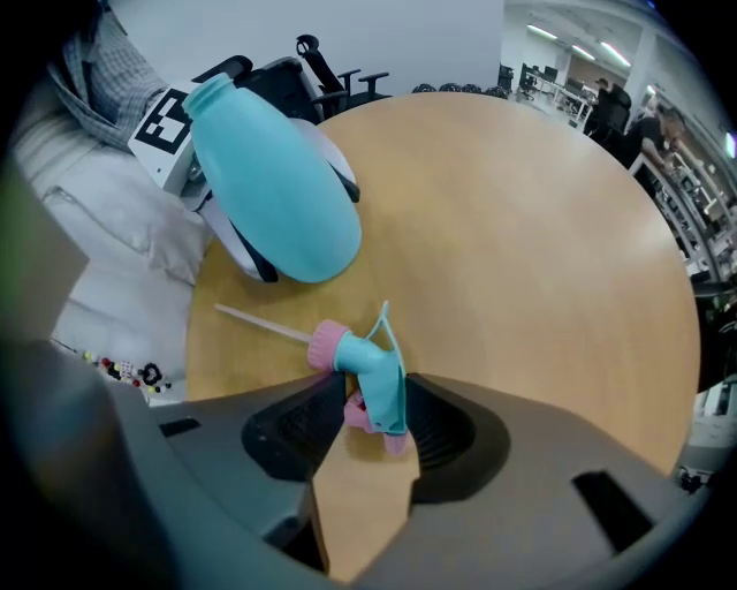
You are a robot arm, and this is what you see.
what is distance of the point at (399, 414) to the camera
A. 109 mm
B. 51 mm
A. 109 mm
what is distance of the point at (218, 249) to the camera
A. 482 mm
B. 307 mm
C. 196 mm
D. 125 mm
C. 196 mm
what is distance of the point at (486, 316) to the camera
A. 486 mm
B. 117 mm
C. 57 mm
D. 238 mm
B. 117 mm
what is distance of the point at (306, 244) to the camera
A. 109 mm
B. 364 mm
C. 163 mm
D. 243 mm
A. 109 mm
what is distance of the point at (369, 133) to the camera
A. 85 mm
B. 389 mm
C. 234 mm
D. 141 mm
C. 234 mm
what is distance of the point at (212, 256) to the camera
A. 195 mm
B. 56 mm
C. 104 mm
A. 195 mm
At what distance from the camera does the point at (288, 289) appear?
A. 104 mm
B. 331 mm
C. 153 mm
D. 225 mm
C. 153 mm
